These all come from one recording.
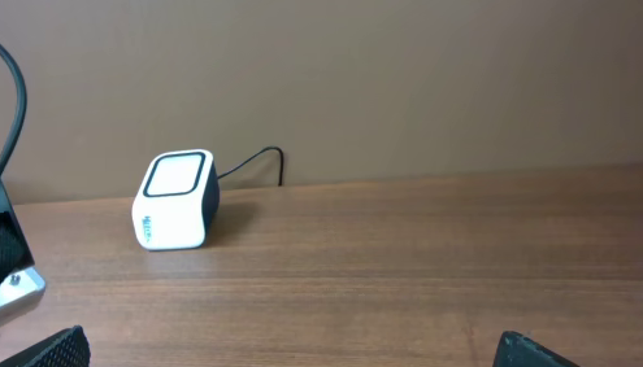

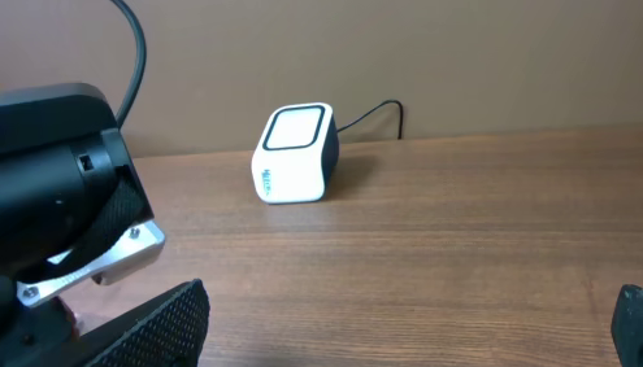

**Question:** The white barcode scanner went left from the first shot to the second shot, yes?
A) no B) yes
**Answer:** A

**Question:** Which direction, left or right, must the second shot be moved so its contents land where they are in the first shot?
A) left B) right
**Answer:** A

